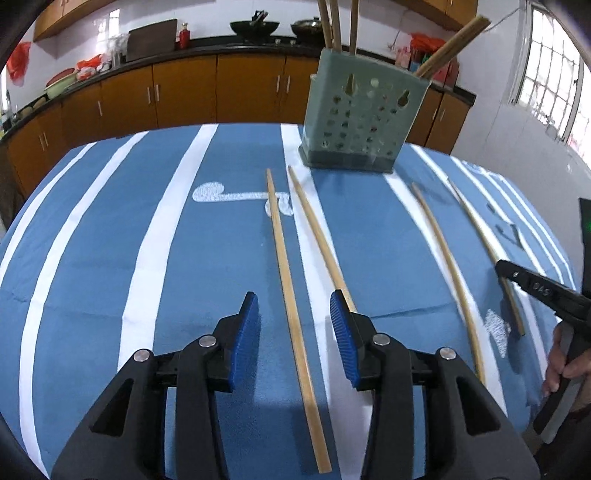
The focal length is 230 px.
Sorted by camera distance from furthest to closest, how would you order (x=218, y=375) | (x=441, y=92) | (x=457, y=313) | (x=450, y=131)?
(x=450, y=131)
(x=441, y=92)
(x=457, y=313)
(x=218, y=375)

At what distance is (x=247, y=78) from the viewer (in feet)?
3.326

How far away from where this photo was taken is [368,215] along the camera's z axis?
0.220 meters

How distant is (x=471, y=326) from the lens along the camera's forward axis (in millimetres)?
140

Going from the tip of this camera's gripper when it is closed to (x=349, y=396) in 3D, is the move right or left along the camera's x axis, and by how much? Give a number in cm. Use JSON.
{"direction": "right", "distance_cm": 3.2}

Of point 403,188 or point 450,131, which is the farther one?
point 450,131

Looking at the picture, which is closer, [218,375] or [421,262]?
[218,375]

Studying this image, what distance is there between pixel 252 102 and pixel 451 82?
67.16 inches

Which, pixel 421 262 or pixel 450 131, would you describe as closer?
pixel 421 262

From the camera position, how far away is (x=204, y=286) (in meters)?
0.146

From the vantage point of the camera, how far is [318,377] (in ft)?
0.378

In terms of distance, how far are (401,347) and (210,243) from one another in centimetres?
15.0

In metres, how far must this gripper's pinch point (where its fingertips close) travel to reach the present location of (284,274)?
0.030

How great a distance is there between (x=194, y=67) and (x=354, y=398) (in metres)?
1.411

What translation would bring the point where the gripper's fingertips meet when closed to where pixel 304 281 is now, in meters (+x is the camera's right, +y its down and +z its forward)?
(0.007, -0.005, 0.029)

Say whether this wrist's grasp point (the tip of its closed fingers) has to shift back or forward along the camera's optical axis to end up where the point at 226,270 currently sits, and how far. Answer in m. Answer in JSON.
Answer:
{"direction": "forward", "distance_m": 0.027}

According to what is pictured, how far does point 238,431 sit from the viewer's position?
0.087 meters

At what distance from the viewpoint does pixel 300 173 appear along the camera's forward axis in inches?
10.03

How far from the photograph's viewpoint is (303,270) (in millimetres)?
166

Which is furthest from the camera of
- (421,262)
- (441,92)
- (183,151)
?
(441,92)

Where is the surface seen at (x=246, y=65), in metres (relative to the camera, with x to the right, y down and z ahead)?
(-0.265, -0.943, 0.951)

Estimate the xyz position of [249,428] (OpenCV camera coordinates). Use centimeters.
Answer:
(-2.5, 10.2, 8.9)

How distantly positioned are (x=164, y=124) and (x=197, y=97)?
266 mm

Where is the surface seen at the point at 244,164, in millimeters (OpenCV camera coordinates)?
(-59, -88, 253)

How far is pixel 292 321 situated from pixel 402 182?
0.789 feet

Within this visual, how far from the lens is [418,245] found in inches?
7.86

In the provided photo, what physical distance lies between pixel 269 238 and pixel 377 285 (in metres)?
0.093
